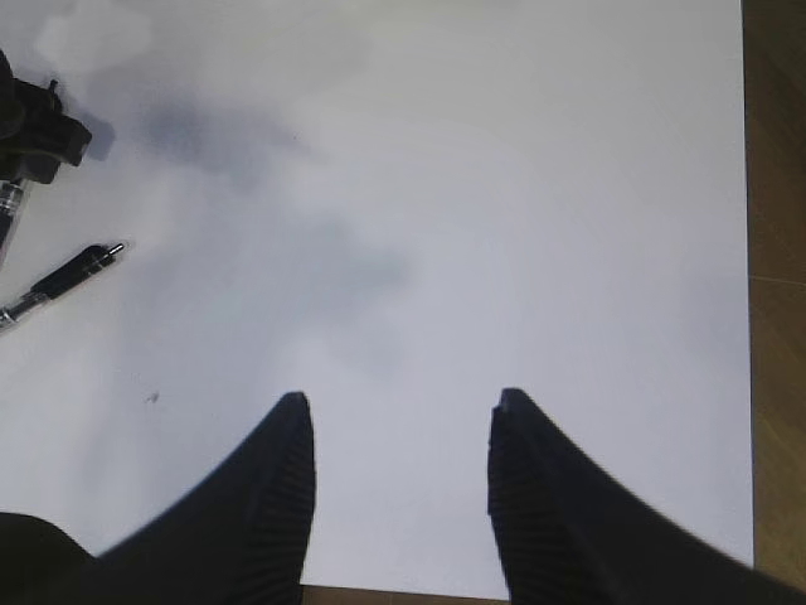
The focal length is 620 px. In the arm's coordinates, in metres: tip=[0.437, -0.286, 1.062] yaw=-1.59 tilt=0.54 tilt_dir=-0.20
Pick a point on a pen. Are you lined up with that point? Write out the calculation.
Pen: at (96, 257)
Spot straight below the gripper: (345, 365)
Offset right in the picture ≈ -0.151 m
Offset up in the picture ≈ 0.069 m
Picture right, in the arm's axes = (cos(yaw), sin(yaw)) = (cos(-1.59), sin(-1.59)) = (-0.019, -1.000)
Picture up, in the arm's axes = (-sin(yaw), cos(yaw)) = (1.000, -0.019)
Move = offset right × picture right + offset up × picture up = -0.151 × (-0.019, -1.000) + 0.069 × (1.000, -0.019) = (0.072, 0.150) m
Goal = tip + move = (0.437, -0.286) + (0.072, 0.150) = (0.509, -0.136) m
Distance to move = √(0.072² + 0.150²) = 0.166 m
Lined up (within 0.02 m)? 0.166 ≥ 0.02, so no
